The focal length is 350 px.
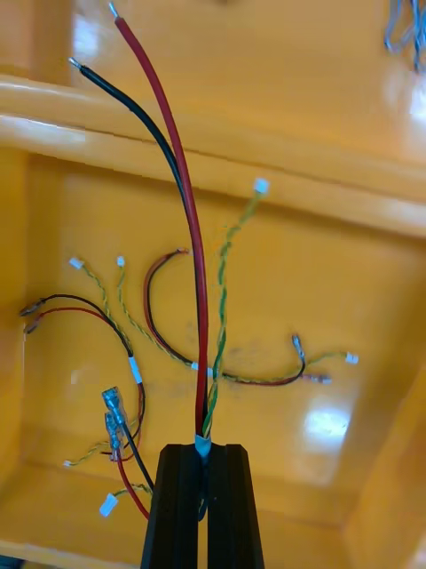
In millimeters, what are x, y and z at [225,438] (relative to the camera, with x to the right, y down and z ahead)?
(17, 128, 290)

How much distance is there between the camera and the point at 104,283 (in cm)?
25.1

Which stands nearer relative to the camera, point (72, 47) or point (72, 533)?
point (72, 47)

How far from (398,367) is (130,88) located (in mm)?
266

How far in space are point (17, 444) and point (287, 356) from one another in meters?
0.245

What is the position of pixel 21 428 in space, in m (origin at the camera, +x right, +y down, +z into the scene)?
(-0.159, 0.125, 0.301)

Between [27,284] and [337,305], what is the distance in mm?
223

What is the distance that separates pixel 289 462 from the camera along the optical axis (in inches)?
11.60

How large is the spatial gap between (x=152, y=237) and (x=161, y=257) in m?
0.015

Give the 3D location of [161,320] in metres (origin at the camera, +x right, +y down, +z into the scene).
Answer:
(-0.032, 0.027, 0.258)

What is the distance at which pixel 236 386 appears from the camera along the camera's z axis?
0.272 m

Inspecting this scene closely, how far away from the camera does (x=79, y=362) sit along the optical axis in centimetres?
27.4

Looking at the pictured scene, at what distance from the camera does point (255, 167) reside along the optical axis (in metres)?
0.160

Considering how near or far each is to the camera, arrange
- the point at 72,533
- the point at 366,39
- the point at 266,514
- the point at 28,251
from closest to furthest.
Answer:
the point at 366,39
the point at 28,251
the point at 72,533
the point at 266,514

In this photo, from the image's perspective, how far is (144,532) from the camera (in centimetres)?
28.0

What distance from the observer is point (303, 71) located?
20.0 cm

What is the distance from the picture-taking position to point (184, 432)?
29.0cm

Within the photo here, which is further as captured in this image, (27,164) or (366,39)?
(27,164)

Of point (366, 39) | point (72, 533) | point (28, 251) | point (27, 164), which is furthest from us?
point (72, 533)

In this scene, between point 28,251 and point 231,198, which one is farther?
point 28,251

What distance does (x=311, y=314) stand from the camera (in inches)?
9.80

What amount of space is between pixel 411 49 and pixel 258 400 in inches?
9.77

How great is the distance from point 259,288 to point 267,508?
212mm
